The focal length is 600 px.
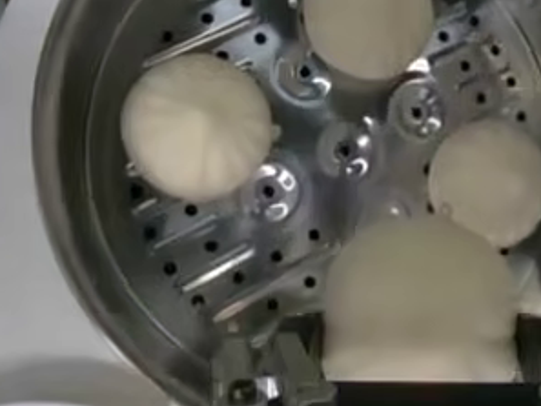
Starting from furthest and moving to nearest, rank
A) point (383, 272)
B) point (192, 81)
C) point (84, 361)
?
point (84, 361)
point (192, 81)
point (383, 272)

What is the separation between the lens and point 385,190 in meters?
0.35

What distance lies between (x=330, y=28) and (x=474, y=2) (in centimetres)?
10.3

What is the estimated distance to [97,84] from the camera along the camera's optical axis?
1.117 feet

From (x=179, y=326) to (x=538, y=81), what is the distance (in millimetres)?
261

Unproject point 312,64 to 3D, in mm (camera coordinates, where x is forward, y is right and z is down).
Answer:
(353, 26, -82)

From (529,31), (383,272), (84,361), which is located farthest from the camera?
(84,361)

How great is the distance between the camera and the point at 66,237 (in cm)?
27.5

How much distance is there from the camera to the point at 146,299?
0.34 metres

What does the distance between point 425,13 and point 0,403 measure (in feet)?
1.31

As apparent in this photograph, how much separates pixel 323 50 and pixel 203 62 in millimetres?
71

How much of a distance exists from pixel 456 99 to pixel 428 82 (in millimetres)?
20

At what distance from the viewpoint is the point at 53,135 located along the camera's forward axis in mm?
282

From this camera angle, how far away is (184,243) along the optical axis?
346mm

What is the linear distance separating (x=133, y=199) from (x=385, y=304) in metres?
0.17

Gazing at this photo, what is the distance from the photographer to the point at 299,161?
13.85 inches

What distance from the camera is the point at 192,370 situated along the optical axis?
1.030ft

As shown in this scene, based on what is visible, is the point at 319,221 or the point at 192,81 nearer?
the point at 192,81

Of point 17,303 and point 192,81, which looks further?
point 17,303

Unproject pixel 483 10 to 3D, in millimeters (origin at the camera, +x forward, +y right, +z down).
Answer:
(357, 134, -123)

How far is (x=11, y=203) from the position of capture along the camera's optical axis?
1.593 ft

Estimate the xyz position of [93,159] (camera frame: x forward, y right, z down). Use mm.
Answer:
(340, -91, -24)
